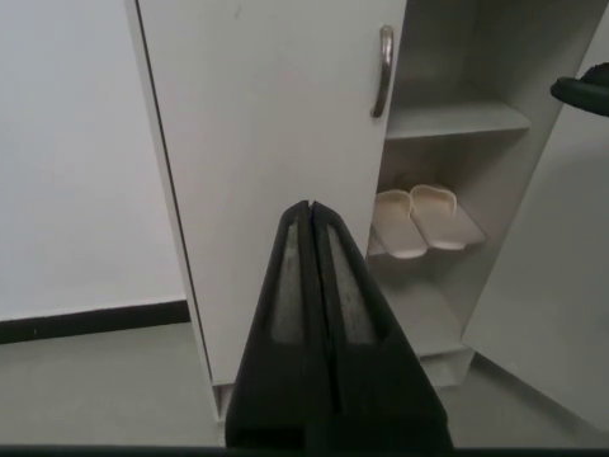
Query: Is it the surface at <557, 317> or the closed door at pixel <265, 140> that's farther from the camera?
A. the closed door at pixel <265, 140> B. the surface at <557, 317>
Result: B
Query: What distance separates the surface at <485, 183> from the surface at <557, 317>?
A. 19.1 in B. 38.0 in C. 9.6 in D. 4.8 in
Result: C
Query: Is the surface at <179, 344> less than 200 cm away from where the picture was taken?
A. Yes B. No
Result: A
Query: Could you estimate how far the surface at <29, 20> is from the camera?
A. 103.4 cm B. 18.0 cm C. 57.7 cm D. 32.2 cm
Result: C
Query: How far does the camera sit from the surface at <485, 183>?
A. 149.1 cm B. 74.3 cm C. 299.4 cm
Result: B
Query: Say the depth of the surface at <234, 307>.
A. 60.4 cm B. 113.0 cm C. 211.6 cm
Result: A
